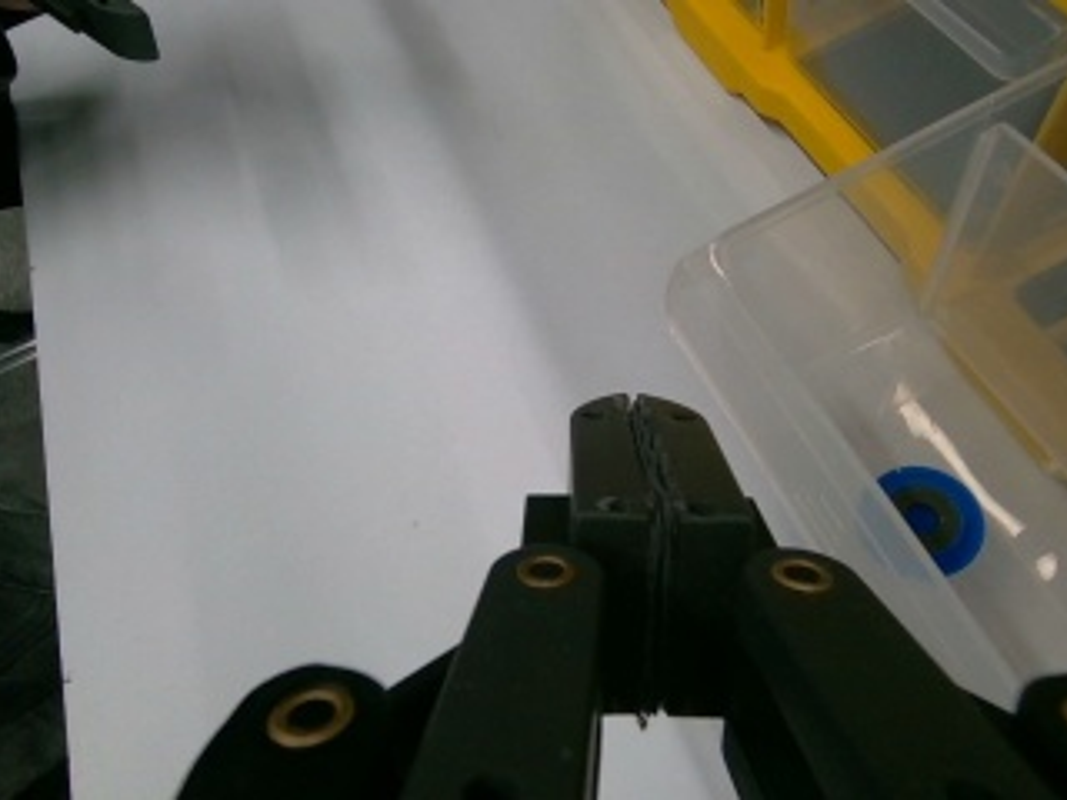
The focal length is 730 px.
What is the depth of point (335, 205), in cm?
32.6
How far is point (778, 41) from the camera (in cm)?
27.3
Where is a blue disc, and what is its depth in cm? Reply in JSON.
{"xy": [935, 505], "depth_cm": 18.5}
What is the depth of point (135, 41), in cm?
23.6
